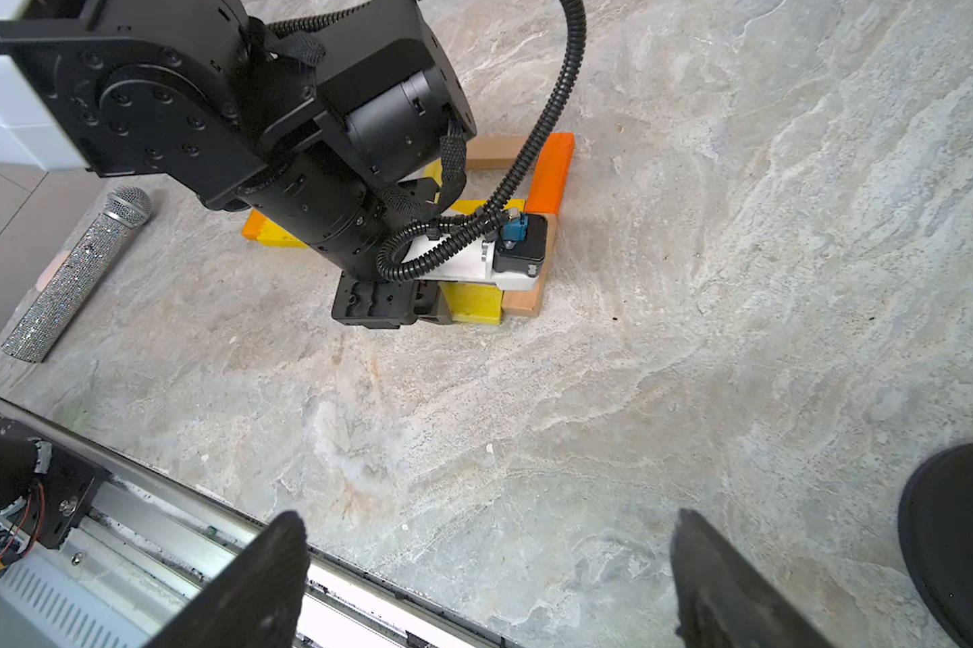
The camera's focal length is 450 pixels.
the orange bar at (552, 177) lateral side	Right.
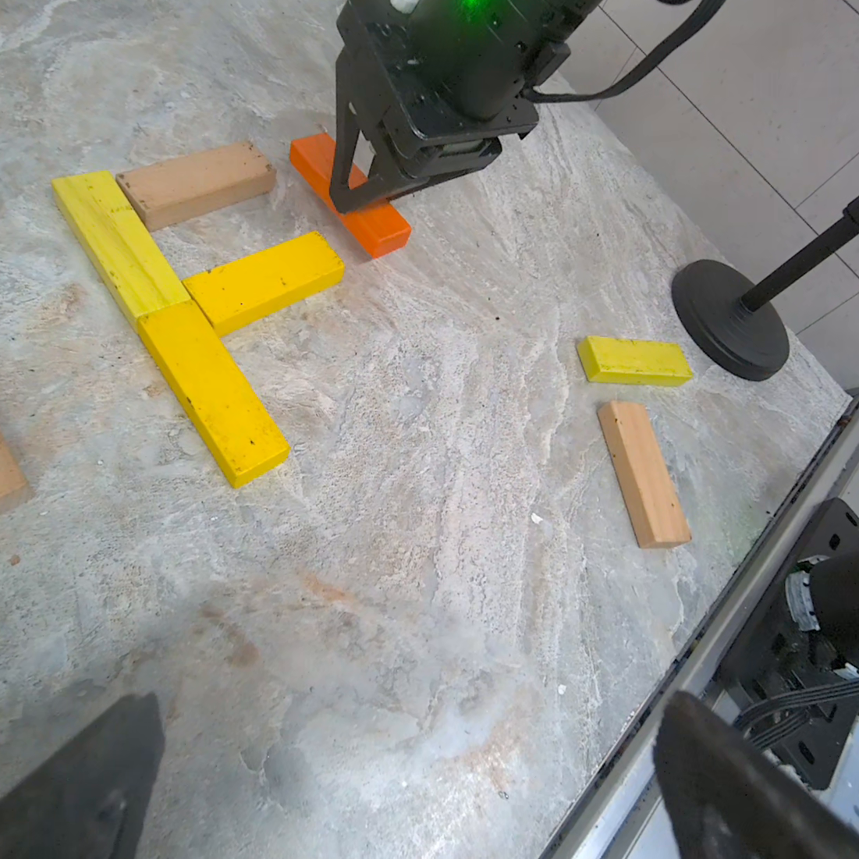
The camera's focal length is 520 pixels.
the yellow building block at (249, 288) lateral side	Left.
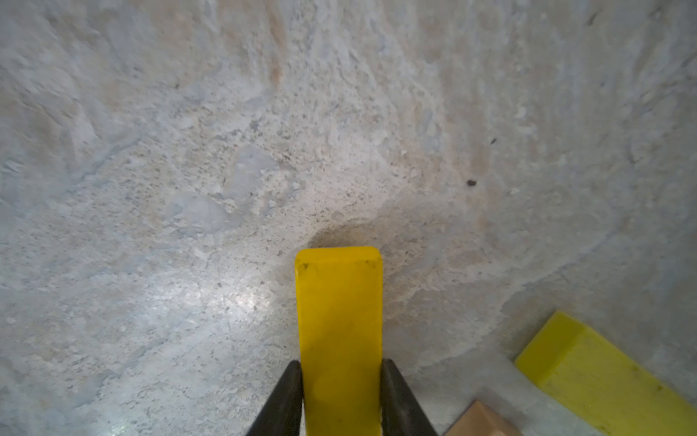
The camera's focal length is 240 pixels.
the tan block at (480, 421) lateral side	Right.
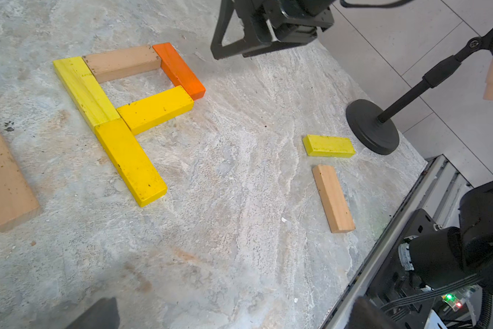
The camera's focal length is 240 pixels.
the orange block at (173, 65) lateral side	Left.
